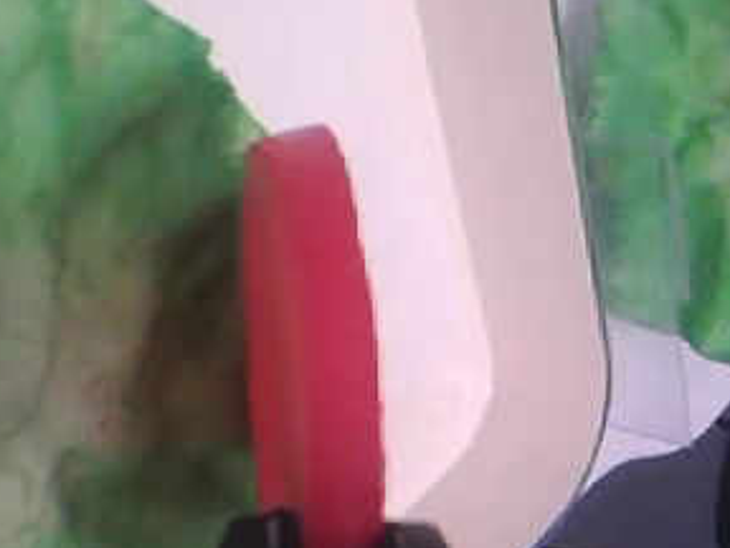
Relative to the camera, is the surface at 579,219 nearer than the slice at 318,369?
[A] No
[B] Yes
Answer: [A]
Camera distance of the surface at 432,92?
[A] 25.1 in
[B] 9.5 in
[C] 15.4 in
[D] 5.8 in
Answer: [B]
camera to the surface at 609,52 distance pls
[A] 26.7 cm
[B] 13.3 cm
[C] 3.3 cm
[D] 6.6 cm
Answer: [A]
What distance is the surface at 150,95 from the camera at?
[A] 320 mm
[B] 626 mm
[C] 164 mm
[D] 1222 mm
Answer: [C]
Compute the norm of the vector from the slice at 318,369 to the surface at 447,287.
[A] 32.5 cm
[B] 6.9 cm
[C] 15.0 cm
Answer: [C]
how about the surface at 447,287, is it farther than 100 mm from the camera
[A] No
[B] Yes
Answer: [B]
